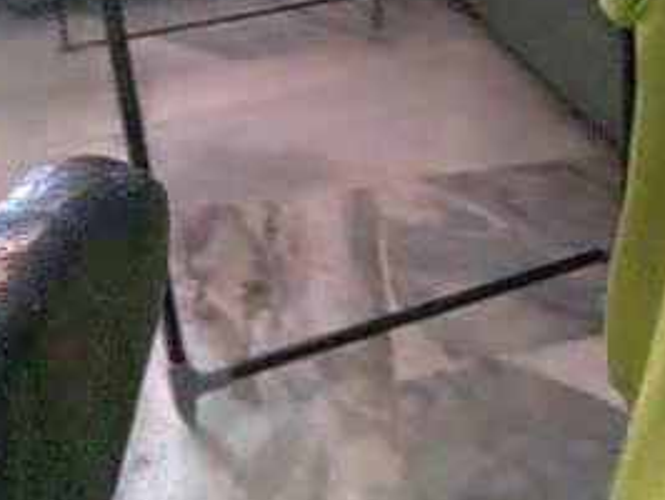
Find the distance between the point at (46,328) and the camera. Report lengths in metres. 0.075
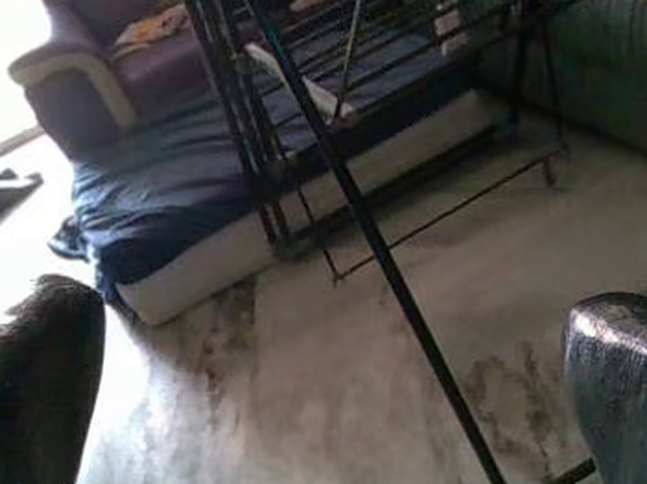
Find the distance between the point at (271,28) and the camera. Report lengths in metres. 0.784
